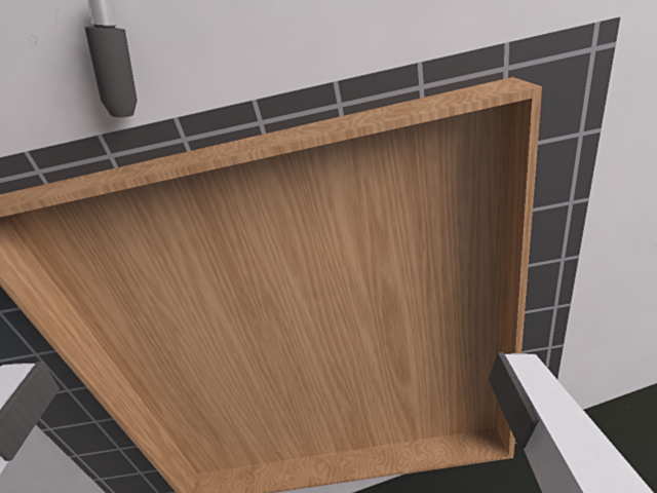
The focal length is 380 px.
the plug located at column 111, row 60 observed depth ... 170 mm.
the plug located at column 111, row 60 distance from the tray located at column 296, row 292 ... 161 mm.
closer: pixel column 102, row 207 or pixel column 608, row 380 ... Pixel column 102, row 207.
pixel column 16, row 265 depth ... 222 mm.
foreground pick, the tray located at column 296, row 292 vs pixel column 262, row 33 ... Pixel column 262, row 33.
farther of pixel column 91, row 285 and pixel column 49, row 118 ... Pixel column 91, row 285.
